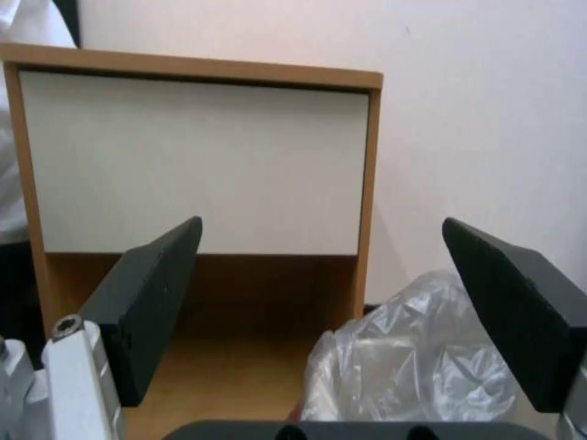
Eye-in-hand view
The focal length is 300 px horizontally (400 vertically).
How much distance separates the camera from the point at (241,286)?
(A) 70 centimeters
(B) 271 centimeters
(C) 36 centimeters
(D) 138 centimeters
A
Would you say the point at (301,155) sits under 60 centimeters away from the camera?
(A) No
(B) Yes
B
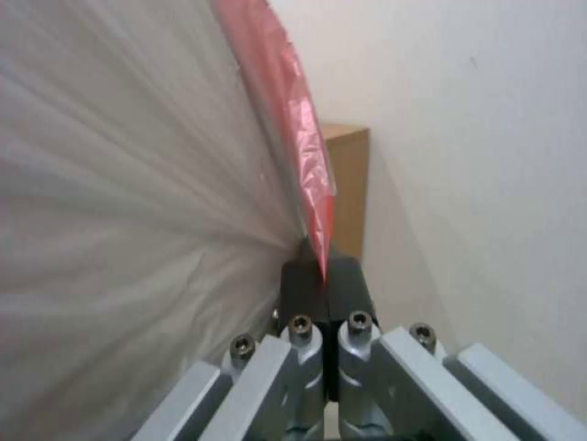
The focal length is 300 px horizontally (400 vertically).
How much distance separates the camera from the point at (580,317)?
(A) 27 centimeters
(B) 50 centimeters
B
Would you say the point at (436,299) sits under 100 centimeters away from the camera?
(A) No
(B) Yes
B
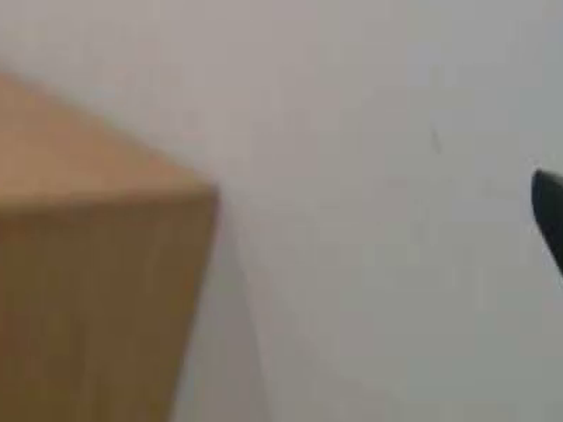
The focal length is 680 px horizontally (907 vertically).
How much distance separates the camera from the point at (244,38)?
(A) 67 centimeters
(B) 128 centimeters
A
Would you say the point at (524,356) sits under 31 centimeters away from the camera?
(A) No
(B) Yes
A
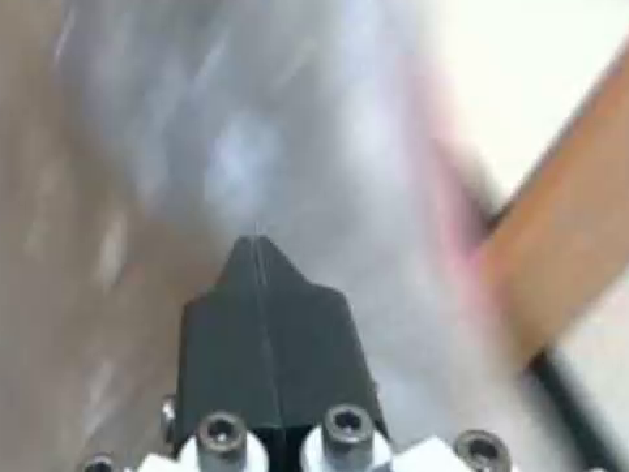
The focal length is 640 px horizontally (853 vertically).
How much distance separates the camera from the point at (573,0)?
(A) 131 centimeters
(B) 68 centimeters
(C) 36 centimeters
C
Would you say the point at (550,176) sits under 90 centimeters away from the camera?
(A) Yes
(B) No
A
